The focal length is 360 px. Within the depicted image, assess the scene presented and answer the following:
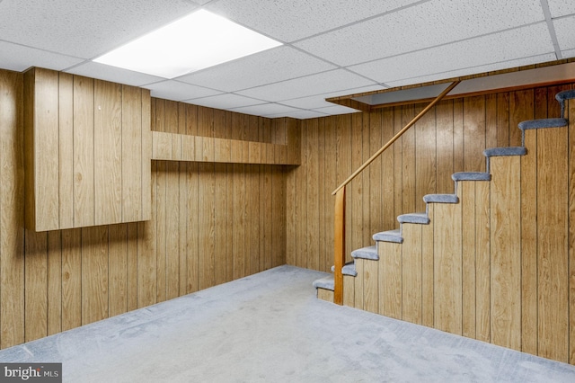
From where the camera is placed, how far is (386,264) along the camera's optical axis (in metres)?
3.51

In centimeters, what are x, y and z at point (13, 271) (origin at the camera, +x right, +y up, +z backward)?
(-215, -63, -285)

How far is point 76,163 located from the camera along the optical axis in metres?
2.94

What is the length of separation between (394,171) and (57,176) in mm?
3447

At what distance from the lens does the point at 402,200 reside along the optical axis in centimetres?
429

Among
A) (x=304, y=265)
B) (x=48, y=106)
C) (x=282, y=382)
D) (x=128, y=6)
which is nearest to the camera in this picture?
(x=128, y=6)

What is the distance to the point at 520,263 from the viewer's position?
281 centimetres

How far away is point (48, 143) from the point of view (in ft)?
9.16

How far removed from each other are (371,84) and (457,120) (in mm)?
1247

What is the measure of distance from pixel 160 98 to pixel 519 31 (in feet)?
10.5

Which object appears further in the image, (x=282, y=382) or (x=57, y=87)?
(x=57, y=87)

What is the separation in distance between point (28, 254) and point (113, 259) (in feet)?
2.32

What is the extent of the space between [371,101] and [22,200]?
145 inches

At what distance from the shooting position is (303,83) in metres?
3.16

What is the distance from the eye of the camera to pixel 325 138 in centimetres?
502

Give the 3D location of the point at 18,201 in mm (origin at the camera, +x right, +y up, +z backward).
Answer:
(-2146, -82, -2889)

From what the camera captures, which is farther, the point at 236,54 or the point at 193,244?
the point at 193,244

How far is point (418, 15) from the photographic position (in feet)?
6.07

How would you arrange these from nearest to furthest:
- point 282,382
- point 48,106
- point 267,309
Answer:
point 282,382 < point 48,106 < point 267,309

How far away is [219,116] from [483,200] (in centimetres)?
303

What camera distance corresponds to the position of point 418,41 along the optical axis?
2.20 meters

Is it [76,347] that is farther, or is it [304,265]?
[304,265]

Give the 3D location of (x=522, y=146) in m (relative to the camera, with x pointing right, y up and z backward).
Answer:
(1.80, 0.34, -2.78)
